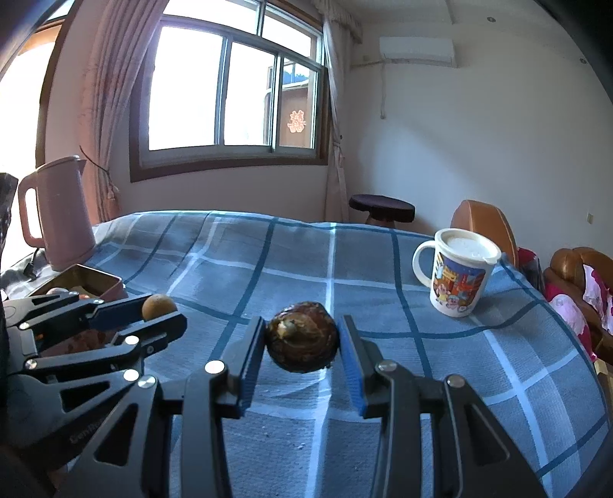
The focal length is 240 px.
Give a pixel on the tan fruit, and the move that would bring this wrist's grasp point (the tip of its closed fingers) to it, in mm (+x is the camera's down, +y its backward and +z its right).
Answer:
[159,305], offset (-8, -2, -92)

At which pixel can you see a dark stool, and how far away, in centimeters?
(381, 207), 185.7 centimeters

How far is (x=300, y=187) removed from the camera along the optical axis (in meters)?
2.052

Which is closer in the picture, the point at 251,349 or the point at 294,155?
the point at 251,349

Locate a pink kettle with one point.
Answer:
[59, 213]

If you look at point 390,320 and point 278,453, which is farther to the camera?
point 390,320

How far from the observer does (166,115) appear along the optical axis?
1000 mm

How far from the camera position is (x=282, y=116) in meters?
1.749

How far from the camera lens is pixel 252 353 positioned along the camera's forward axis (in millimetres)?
89

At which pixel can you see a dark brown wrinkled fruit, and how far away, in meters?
[302,336], 0.106 meters

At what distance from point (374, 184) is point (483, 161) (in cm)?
122.6

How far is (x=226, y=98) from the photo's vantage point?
121.9 cm

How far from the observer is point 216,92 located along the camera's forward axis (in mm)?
1181

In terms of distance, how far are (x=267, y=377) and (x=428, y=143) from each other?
243.1cm

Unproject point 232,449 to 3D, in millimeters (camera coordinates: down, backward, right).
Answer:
(128, -117, -46)

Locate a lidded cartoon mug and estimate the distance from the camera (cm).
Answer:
(458, 272), 22.9 cm

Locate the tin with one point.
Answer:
[96, 280]

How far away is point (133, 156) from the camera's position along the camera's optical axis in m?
0.878

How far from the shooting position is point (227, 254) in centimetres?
36.0

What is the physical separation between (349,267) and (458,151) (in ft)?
7.239

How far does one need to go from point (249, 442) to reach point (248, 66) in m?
1.982

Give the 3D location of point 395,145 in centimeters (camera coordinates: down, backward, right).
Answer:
(-119.0, -204.0, 98.2)

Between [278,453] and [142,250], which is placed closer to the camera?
[278,453]
